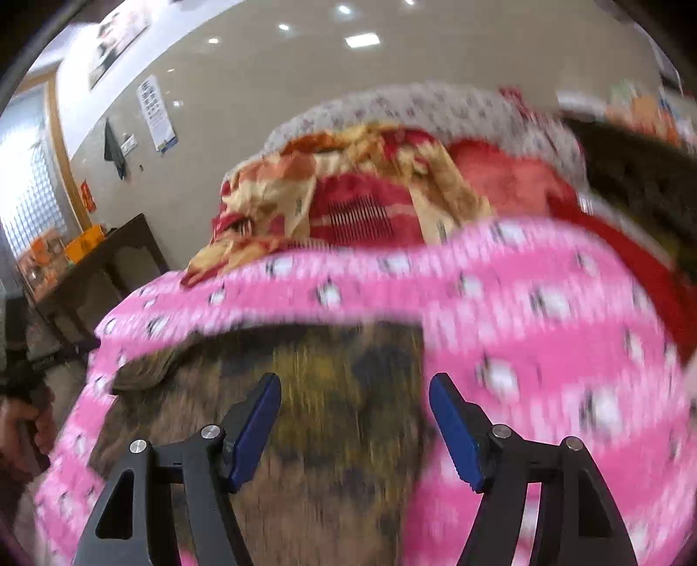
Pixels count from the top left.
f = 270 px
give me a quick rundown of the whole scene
A wide-angle view of a room with a bed covered in a bright printed sheet and a dark, mottled cloth laid on it. More bedding is piled at the back, with tiled walls behind and a small table by a window on the left. Two gripper fingers show at the bottom, and a hand holding a black device is at the left edge.
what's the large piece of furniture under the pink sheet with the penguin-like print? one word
Bed
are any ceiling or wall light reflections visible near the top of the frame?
Yes, several bright spots
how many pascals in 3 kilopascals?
3 kilopascals is 3000 pascals.
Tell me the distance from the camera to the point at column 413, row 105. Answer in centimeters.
62.4 cm
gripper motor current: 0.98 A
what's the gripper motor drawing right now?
0.98 A
